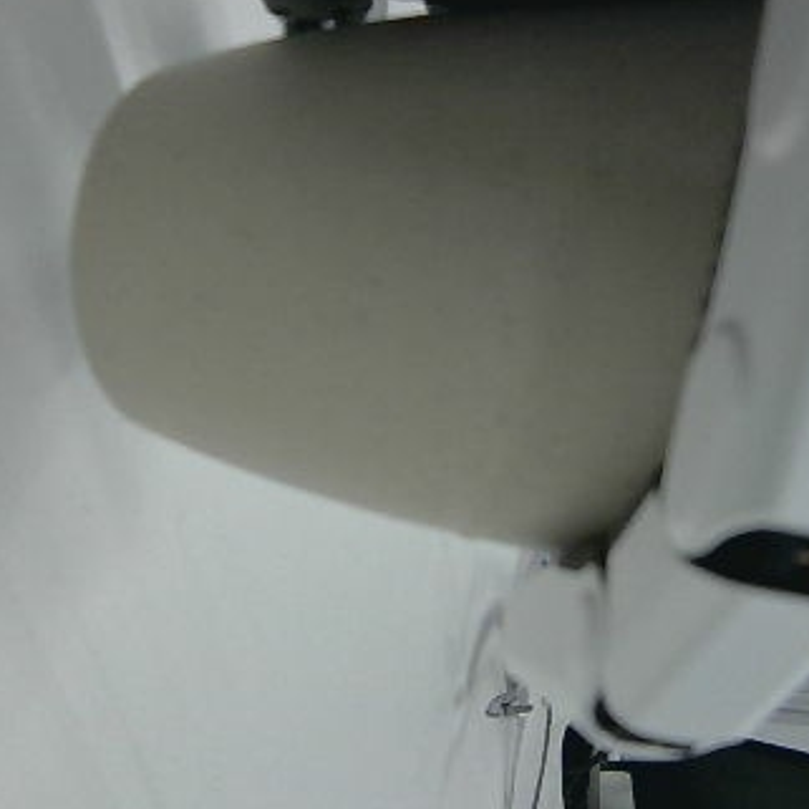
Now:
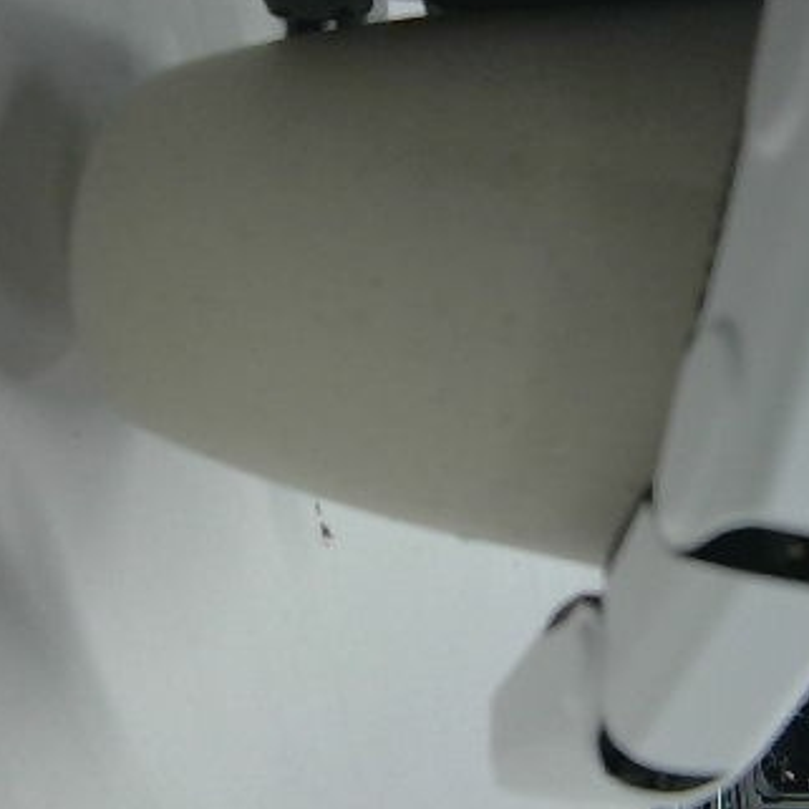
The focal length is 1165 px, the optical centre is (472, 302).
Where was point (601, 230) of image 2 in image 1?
moved
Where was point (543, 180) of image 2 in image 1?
moved
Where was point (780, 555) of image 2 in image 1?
on the gripper
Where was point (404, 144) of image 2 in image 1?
moved
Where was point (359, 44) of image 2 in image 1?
on the gripper
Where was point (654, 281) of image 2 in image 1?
moved
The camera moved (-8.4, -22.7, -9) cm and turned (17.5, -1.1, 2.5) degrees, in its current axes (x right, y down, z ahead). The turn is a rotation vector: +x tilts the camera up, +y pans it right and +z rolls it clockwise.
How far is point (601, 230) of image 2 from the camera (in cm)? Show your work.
In image 1: it moved, so can't triangulate
Depth by eye ≈ 10.7 cm
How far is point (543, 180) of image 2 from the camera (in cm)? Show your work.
In image 1: it moved, so can't triangulate
Depth by eye ≈ 11.0 cm
